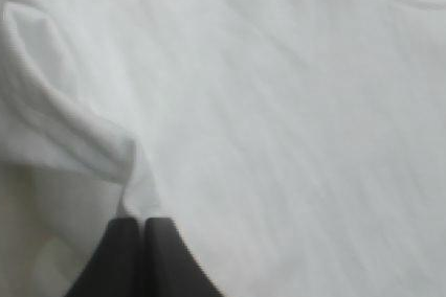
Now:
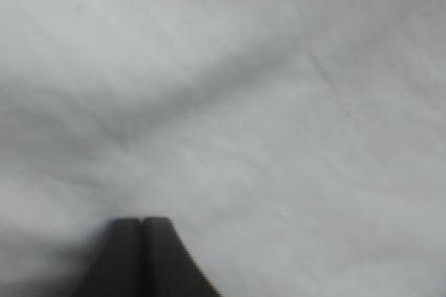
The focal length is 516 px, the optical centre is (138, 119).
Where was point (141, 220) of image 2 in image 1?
on the gripper
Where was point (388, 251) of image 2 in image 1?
out of view
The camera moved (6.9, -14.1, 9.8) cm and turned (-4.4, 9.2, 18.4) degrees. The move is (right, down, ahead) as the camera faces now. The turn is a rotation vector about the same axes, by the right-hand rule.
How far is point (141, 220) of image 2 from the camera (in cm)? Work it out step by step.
Same point in image 1: it moves with the camera, so can't triangulate
Depth by eye ≈ 12.4 cm
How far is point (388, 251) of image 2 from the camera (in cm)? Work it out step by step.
Same point in image 1: out of view, so can't triangulate
Depth by eye ≈ 16.6 cm
